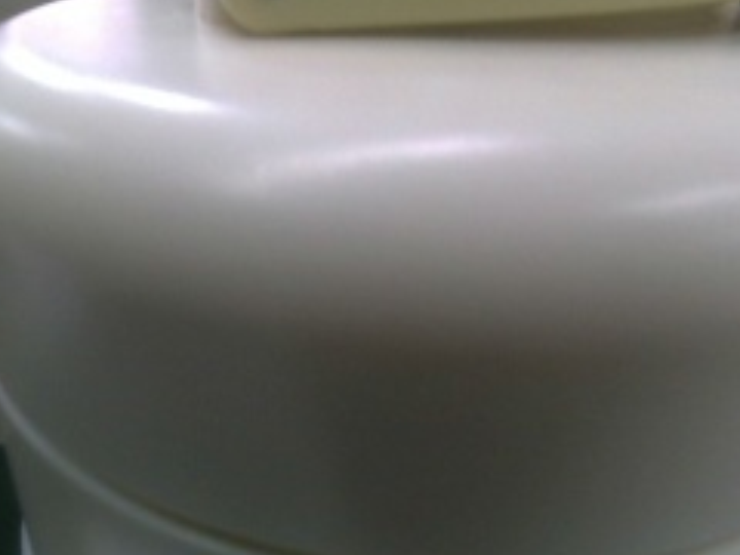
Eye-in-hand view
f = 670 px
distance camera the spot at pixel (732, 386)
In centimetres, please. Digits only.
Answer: 4.5
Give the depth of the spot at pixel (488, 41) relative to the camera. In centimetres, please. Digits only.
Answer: 5.5
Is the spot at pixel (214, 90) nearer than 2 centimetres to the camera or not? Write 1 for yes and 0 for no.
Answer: 0
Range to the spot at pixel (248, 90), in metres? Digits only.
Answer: 0.044
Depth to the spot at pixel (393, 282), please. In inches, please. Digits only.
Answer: 1.5
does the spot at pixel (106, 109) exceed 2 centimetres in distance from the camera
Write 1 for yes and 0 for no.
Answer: 1
